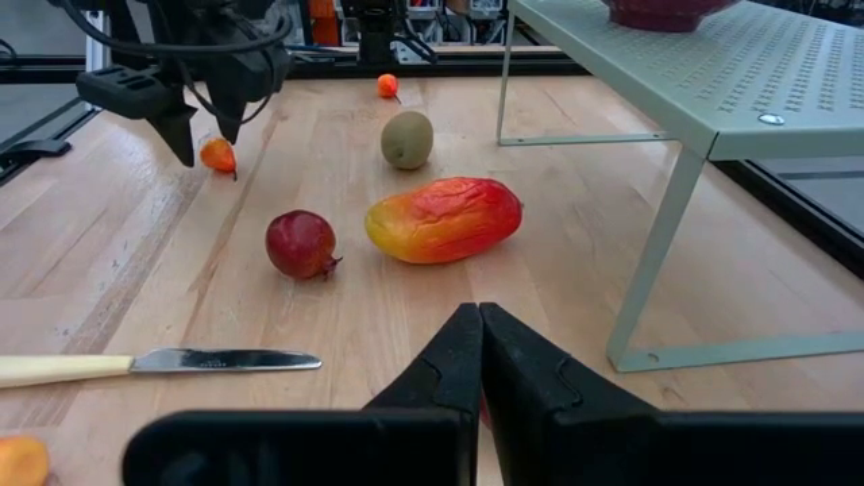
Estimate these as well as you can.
**Question:** I'm wondering whether the fruit at (434, 224) is less wide than 30 mm.
**Answer:** No.

